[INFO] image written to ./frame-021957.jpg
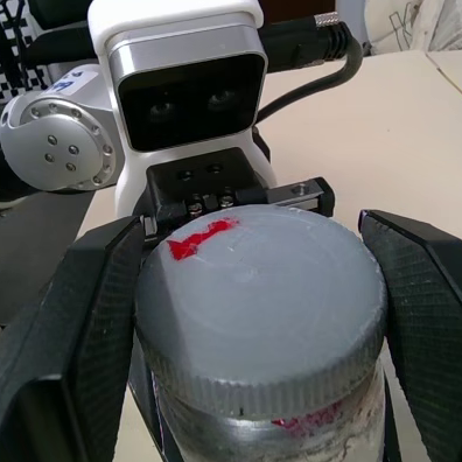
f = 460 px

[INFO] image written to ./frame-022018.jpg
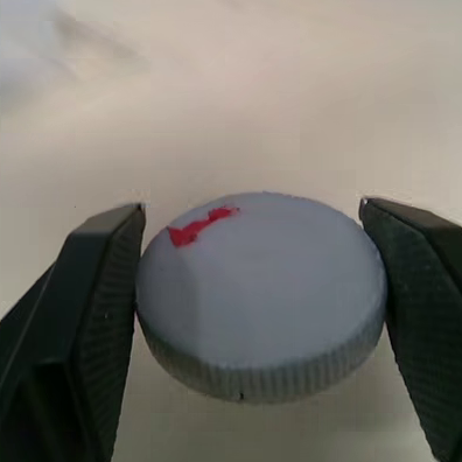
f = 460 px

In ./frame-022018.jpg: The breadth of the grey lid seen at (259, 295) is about 4.3cm.
